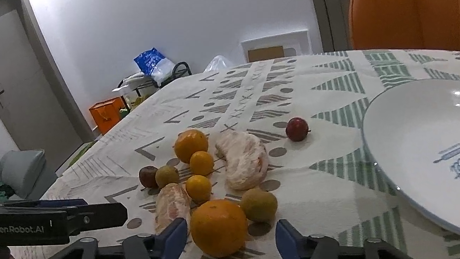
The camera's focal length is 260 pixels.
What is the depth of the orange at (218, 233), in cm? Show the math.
True span ≈ 4.1 cm
Edge pixels: (218, 199), (218, 257)
Span in the image = 257 - 199 = 58 px
Depth = focal length · true span / span in the image = 260 · 4.1 / 58 = 18.4 cm
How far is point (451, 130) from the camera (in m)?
0.196
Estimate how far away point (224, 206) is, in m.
0.182
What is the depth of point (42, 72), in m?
2.138
